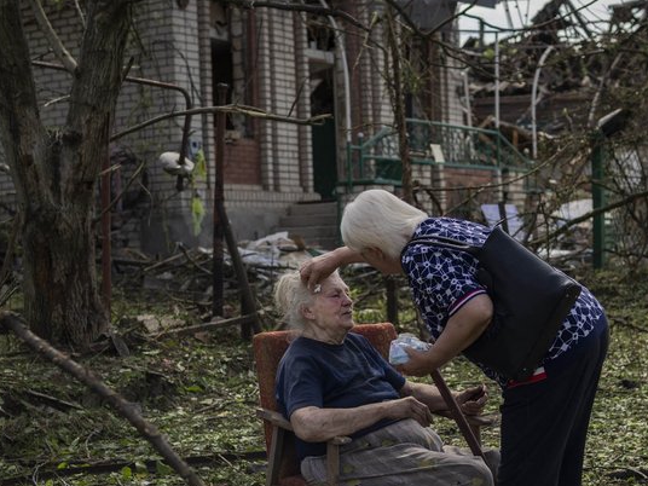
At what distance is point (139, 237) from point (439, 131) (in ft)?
19.6

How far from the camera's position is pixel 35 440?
7.51 meters

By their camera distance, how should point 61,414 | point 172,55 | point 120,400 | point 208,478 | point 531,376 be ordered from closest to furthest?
point 120,400
point 531,376
point 208,478
point 61,414
point 172,55

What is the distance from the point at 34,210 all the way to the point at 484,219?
22.5 ft

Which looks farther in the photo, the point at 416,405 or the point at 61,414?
the point at 61,414

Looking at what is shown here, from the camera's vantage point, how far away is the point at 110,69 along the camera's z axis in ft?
30.7

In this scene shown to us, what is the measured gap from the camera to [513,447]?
412 cm

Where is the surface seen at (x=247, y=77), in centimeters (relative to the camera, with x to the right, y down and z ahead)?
(-117, -252, 1866)

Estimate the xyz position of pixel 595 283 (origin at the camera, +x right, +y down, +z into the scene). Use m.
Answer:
(3.39, 0.50, 14.92)

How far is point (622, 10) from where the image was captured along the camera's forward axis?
13244mm

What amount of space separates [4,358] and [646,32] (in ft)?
26.1

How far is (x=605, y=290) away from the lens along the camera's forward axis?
1451 cm

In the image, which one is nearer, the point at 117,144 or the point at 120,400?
the point at 120,400

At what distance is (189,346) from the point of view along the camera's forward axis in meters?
10.6

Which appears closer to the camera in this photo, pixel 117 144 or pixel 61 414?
pixel 61 414

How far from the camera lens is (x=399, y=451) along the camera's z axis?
15.0 ft

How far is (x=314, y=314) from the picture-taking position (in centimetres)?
466

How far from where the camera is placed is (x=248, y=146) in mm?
19940

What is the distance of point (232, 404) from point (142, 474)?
1998 millimetres

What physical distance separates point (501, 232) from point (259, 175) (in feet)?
52.5

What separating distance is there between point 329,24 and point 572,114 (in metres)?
6.26

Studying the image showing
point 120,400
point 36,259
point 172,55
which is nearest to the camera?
point 120,400

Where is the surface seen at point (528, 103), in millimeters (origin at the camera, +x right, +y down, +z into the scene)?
(5845, -3972, 34392)
